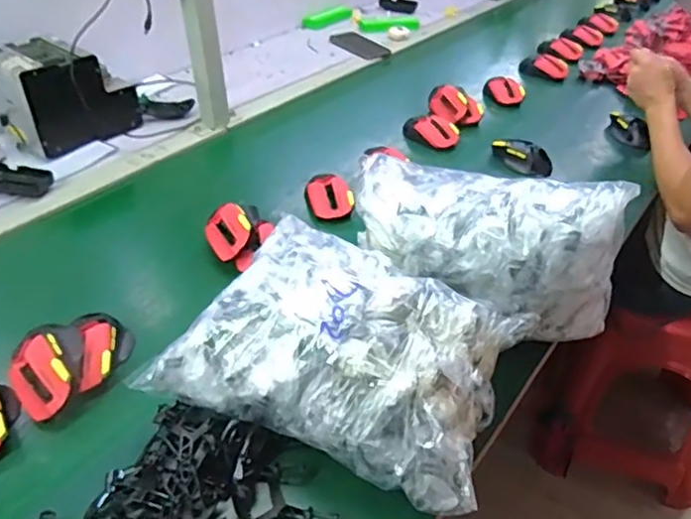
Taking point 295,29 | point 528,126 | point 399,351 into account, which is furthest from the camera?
point 295,29

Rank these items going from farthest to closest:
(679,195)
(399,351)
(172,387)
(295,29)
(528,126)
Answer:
1. (295,29)
2. (528,126)
3. (679,195)
4. (172,387)
5. (399,351)

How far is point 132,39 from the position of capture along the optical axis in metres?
1.084

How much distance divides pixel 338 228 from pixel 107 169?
384 millimetres

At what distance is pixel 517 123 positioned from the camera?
1184 millimetres

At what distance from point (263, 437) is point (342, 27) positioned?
116.3cm

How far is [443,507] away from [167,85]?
100.5cm

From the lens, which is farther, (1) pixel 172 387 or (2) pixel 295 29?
(2) pixel 295 29

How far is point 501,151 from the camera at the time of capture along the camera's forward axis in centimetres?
102.6

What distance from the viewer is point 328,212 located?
2.952ft

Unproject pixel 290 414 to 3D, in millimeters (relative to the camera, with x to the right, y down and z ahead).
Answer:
(-48, 141, 545)

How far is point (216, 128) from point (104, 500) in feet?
2.336

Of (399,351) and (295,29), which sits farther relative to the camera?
(295,29)

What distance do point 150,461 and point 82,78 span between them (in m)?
0.667

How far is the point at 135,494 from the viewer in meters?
0.546

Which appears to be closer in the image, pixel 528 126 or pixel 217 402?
pixel 217 402

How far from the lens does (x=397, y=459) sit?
51.1 centimetres

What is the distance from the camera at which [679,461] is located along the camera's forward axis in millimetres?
1187

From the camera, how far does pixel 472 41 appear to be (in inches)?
63.84

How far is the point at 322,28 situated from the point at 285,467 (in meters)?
1.168

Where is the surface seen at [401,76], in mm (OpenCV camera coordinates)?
(131, -419, 1381)

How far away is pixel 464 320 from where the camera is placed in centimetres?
56.2

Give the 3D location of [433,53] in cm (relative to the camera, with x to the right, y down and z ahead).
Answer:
(22.3, -51.2, 148.8)
